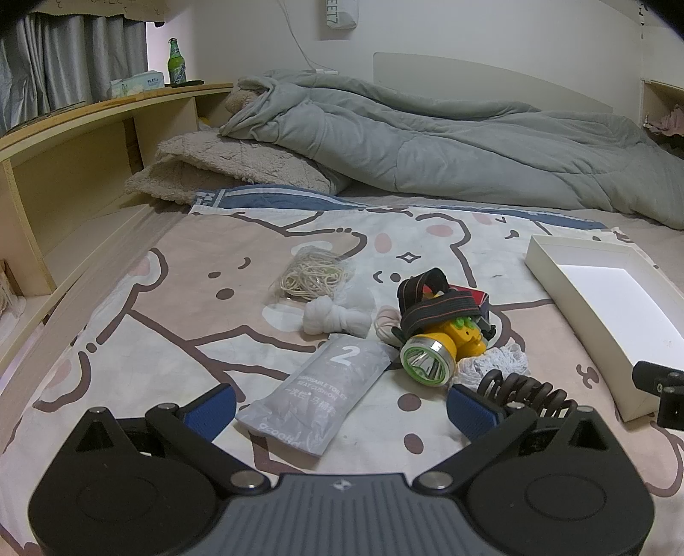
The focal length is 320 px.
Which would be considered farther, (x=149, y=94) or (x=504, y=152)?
(x=504, y=152)

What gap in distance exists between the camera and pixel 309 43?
90.9 centimetres

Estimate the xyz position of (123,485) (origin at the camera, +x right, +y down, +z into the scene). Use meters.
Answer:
(-0.045, 0.036, 0.047)

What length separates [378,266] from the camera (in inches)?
18.55

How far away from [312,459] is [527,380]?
0.177m

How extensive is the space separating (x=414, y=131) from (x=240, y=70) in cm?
80.7

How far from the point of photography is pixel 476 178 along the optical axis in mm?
686

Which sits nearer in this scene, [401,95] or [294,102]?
[294,102]

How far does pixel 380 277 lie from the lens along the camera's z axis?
44.9 cm

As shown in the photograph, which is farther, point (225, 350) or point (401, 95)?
point (401, 95)

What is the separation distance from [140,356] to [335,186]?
1.982 ft

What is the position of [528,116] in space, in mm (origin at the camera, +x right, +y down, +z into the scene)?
(686, -718, 857)

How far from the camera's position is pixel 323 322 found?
338 mm

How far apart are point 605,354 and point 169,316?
0.514m

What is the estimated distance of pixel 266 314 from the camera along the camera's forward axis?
0.378 meters

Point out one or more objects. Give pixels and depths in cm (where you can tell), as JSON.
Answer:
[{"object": "grey packet", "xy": [317, 394], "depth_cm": 25.5}, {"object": "dark coiled cord", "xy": [520, 391]}, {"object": "yellow headlamp", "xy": [440, 342], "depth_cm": 26.1}]

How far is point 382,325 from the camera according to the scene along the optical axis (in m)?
0.364

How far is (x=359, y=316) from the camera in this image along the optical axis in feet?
1.110
